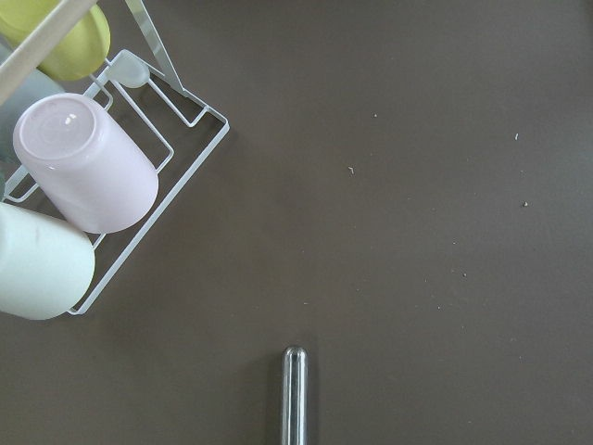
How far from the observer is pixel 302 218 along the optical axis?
421 mm

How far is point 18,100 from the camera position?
0.940ft

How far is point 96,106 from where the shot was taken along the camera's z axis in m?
0.266

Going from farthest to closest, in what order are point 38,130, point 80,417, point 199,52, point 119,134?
point 199,52, point 80,417, point 119,134, point 38,130

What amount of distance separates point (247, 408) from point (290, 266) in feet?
0.437

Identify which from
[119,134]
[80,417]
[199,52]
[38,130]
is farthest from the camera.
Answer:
[199,52]

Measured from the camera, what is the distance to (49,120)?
26.0 cm

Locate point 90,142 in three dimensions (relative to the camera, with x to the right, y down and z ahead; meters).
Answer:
(-0.124, -0.050, 0.258)

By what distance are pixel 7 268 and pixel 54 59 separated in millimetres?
165

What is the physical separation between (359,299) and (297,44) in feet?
0.893

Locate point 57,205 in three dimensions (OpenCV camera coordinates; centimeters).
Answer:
(-16.3, -1.3, 29.3)

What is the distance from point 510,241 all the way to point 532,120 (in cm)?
13.3

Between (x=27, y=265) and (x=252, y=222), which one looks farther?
(x=252, y=222)

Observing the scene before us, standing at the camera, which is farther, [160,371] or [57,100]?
[160,371]

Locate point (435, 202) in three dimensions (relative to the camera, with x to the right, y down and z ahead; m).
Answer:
(0.138, -0.022, 0.429)

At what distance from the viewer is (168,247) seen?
16.19 inches

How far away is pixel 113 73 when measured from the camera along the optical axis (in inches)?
10.57

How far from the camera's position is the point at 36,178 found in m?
0.268

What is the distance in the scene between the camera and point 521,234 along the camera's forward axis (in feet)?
1.401

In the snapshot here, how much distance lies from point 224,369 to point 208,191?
168mm

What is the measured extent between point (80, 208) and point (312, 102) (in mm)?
251

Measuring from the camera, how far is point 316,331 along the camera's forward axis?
1.320 ft
